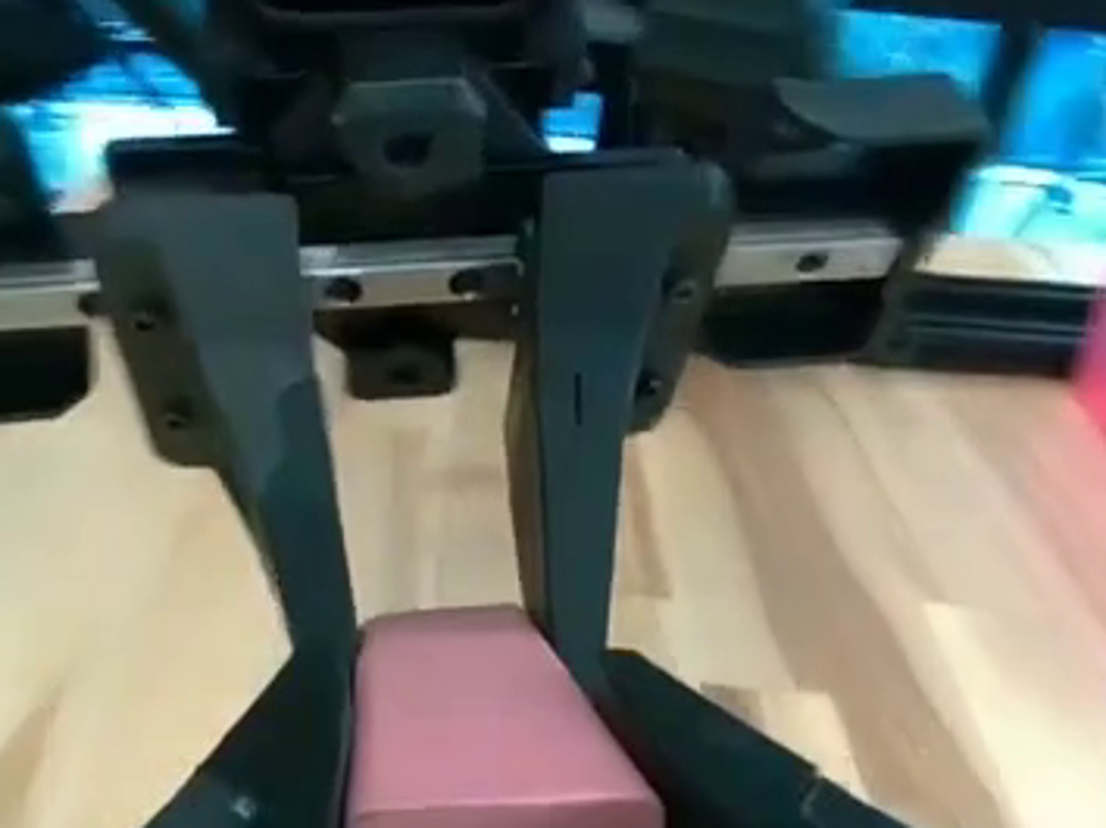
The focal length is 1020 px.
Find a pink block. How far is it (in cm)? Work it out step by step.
Position in the image: (507, 813)
Edge pixels: (351, 796), (654, 796)
Span in pixels = 654 - 351 = 303 px
Real span ≈ 2.3 cm
Distance = focal length * real span / span in pixels = 1020 * 2.3 / 303 = 7.7 cm
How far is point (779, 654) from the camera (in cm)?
33.1
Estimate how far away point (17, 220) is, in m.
0.159
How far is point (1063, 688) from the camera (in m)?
0.326
